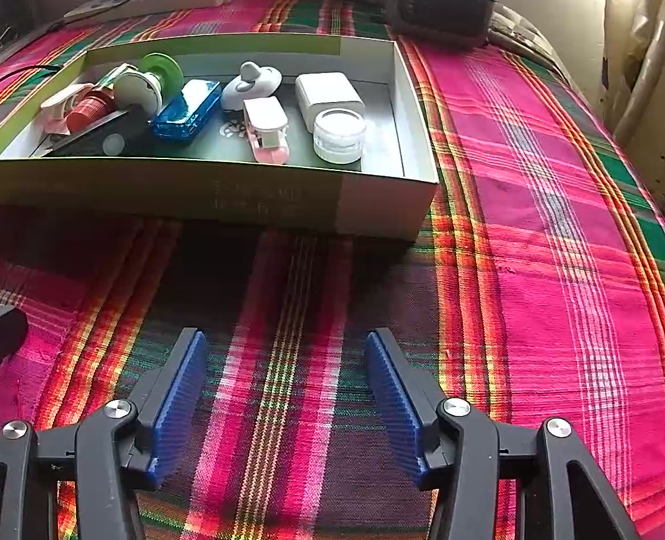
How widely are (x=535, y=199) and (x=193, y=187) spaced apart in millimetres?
183

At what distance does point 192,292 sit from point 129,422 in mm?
74

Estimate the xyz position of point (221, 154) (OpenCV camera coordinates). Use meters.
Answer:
(-0.058, -0.061, 0.180)

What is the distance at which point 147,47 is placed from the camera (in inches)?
8.19

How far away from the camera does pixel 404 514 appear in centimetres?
9.7

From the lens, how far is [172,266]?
141mm

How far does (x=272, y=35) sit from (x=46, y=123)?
0.553 ft

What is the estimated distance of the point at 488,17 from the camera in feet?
0.950

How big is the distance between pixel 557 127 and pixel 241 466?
1.046ft

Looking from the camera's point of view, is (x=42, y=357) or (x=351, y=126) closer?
(x=42, y=357)

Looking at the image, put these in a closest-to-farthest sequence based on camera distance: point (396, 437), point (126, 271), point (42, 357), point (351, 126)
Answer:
point (396, 437) → point (42, 357) → point (126, 271) → point (351, 126)

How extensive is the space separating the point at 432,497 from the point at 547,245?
0.438ft

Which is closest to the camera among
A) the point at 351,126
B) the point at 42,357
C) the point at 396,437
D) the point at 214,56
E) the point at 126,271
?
the point at 396,437

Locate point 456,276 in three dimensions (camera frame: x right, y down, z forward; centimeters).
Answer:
(5.4, 0.3, 15.1)

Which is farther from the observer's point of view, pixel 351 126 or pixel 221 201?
pixel 351 126

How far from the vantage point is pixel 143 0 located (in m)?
0.343

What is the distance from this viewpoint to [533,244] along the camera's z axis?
167 millimetres

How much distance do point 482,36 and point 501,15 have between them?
0.137 meters

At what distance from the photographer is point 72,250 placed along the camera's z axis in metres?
0.138

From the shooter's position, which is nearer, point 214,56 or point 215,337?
point 215,337

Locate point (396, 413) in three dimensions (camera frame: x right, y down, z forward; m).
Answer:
(0.017, 0.037, 0.087)

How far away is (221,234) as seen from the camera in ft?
0.500

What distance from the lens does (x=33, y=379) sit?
10.3cm
